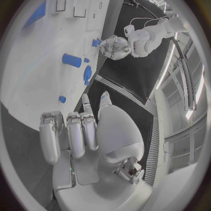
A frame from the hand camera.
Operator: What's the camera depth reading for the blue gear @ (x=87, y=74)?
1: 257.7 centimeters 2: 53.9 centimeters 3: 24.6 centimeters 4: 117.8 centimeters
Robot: 3
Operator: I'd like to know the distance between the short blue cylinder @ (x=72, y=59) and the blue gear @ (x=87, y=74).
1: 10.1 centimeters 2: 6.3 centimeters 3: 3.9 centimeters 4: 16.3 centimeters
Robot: 4
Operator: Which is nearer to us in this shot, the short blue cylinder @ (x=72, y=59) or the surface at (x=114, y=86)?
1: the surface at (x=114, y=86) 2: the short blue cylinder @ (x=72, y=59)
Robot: 2
